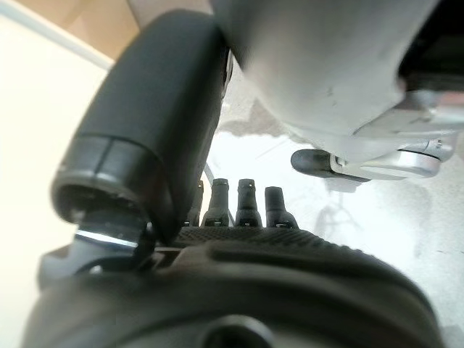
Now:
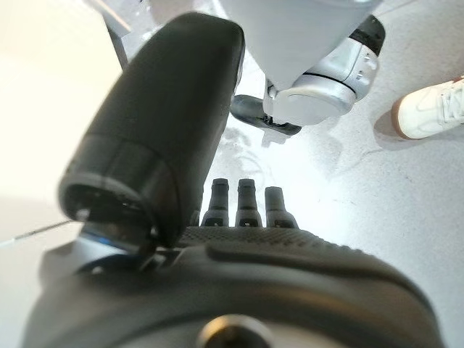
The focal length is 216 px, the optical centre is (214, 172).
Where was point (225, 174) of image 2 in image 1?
hidden
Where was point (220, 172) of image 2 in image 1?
hidden
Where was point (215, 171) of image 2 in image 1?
hidden
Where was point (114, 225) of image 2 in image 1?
on the gripper
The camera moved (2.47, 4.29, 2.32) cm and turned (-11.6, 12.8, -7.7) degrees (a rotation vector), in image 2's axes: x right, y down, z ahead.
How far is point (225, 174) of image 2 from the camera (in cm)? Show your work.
Match in image 1: hidden, so can't triangulate
Estimated depth ≈ 73.9 cm
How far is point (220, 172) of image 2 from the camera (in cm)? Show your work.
Match in image 1: hidden, so can't triangulate
Estimated depth ≈ 74.4 cm
